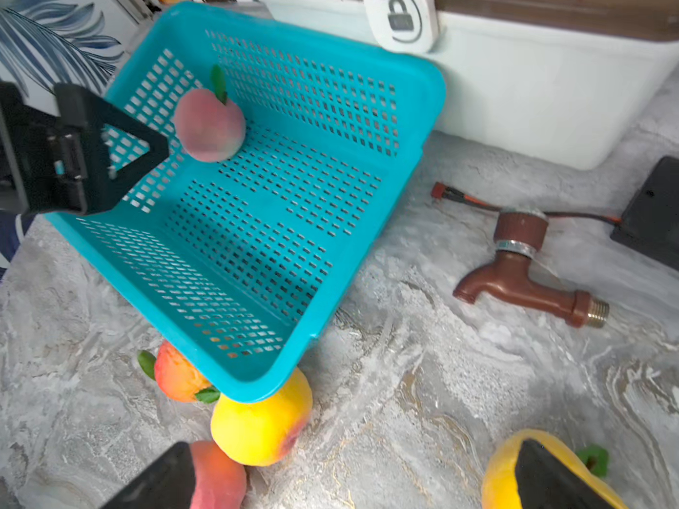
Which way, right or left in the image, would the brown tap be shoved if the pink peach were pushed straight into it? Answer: right
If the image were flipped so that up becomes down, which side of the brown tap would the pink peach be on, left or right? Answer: left
